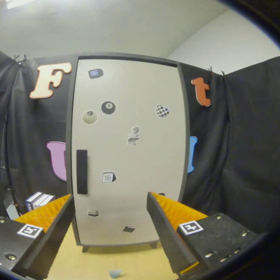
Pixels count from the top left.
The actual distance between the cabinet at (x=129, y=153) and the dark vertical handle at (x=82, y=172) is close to 0.151 m.
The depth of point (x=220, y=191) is 1.013 m.
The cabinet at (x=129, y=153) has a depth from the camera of 0.399 m.
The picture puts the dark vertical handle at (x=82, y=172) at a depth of 0.364 m.
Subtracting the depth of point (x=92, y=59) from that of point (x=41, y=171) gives 0.344 m.
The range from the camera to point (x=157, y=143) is 0.417 m.
